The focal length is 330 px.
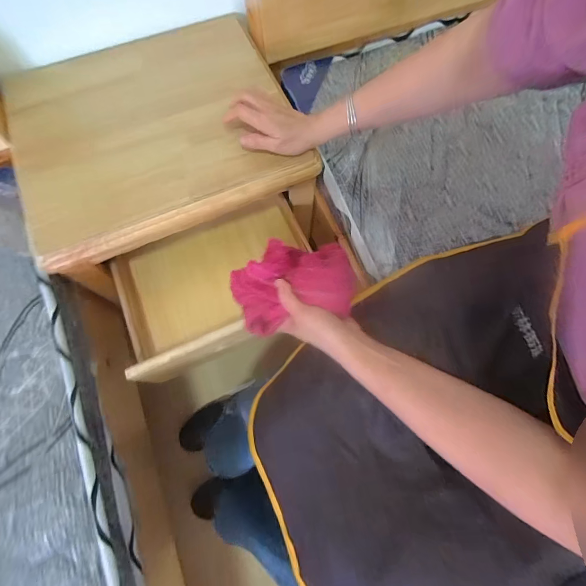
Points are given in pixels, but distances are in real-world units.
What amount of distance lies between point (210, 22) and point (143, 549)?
1126 millimetres

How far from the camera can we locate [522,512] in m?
0.255

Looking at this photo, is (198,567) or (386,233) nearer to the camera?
(386,233)

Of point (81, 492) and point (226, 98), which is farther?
point (226, 98)

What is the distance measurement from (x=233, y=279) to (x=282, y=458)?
0.225 m

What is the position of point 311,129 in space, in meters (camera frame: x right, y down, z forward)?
(0.027, -0.234, 0.463)

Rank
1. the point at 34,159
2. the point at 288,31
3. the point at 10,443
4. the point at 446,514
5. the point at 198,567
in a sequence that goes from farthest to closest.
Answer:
the point at 198,567
the point at 288,31
the point at 34,159
the point at 10,443
the point at 446,514

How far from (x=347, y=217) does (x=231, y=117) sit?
0.232 metres

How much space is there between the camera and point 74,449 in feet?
1.375

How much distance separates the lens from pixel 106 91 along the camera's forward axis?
538 mm

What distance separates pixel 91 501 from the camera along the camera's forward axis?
0.406 metres

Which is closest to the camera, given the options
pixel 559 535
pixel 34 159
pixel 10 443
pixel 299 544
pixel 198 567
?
pixel 559 535

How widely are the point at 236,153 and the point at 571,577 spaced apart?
60.9 cm

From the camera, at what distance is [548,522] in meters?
0.247

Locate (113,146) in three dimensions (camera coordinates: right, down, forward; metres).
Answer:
(-0.289, -0.236, 0.521)

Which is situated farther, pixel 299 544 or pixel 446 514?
pixel 299 544

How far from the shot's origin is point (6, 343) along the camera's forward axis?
45.9cm

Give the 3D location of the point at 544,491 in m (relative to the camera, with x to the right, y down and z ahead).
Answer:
(0.188, 0.148, 0.250)

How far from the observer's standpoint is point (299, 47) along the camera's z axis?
0.581 meters

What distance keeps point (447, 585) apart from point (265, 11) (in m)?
0.792

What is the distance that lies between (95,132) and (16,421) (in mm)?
442

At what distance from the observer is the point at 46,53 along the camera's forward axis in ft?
1.955

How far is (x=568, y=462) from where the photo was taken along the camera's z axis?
256 millimetres
